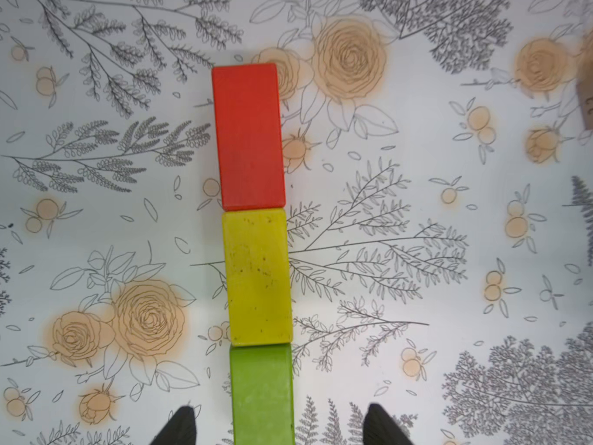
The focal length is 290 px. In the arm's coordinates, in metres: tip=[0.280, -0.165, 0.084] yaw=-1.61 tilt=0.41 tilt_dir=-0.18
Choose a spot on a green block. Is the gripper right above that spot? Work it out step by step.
Green block: at (260, 364)
Spot straight below the gripper: (269, 361)
Offset right in the image ≈ -0.004 m
Offset up in the image ≈ -0.001 m
Image right, in the arm's axes = (cos(yaw), sin(yaw)) = (cos(-1.61), sin(-1.61)) = (-0.039, -0.999)
Image up, in the arm's axes = (-sin(yaw), cos(yaw)) = (0.999, -0.039)
Move = offset right × image right + offset up × image up = -0.004 × (-0.039, -0.999) + (-0.001) × (0.999, -0.039) = (-0.001, 0.004) m
Target = tip + move = (0.280, -0.165) + (-0.001, 0.004) = (0.279, -0.161) m
Length of the move = √((-0.001)² + 0.004²) = 0.004 m
Lined up (within 0.02 m)? 0.004 < 0.02, so yes
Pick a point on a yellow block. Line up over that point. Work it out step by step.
Yellow block: at (255, 228)
Spot straight below the gripper: (269, 361)
Offset right in the image ≈ -0.006 m
Offset up in the image ≈ 0.059 m
Image right, in the arm's axes = (cos(yaw), sin(yaw)) = (cos(-1.61), sin(-1.61)) = (-0.039, -0.999)
Image up, in the arm's axes = (-sin(yaw), cos(yaw)) = (0.999, -0.039)
Move = offset right × image right + offset up × image up = -0.006 × (-0.039, -0.999) + 0.059 × (0.999, -0.039) = (0.059, 0.004) m
Target = tip + move = (0.280, -0.165) + (0.059, 0.004) = (0.339, -0.161) m
Length of the move = √(0.059² + 0.004²) = 0.059 m
Lined up already (within 0.02 m)? 0.059 ≥ 0.02, so no
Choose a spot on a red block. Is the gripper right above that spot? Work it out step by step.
Red block: at (246, 96)
Spot straight below the gripper: (269, 361)
Offset right in the image ≈ -0.009 m
Offset up in the image ≈ 0.114 m
Image right, in the arm's axes = (cos(yaw), sin(yaw)) = (cos(-1.61), sin(-1.61)) = (-0.039, -0.999)
Image up, in the arm's axes = (-sin(yaw), cos(yaw)) = (0.999, -0.039)
Move = offset right × image right + offset up × image up = -0.009 × (-0.039, -0.999) + 0.114 × (0.999, -0.039) = (0.114, 0.005) m
Target = tip + move = (0.280, -0.165) + (0.114, 0.005) = (0.394, -0.160) m
Length of the move = √(0.114² + 0.005²) = 0.114 m
Lined up (within 0.02 m)? 0.114 ≥ 0.02, so no
